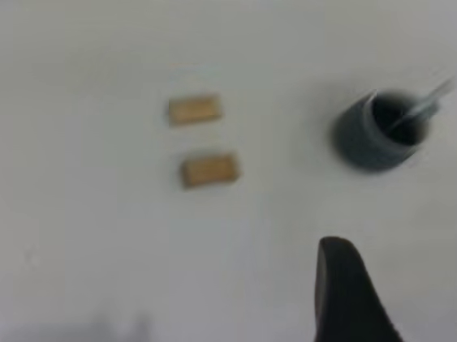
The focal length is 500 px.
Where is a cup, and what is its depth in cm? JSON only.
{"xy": [367, 144], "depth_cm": 58.9}
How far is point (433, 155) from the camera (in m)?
0.663
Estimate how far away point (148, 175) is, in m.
0.579
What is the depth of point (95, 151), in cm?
57.7
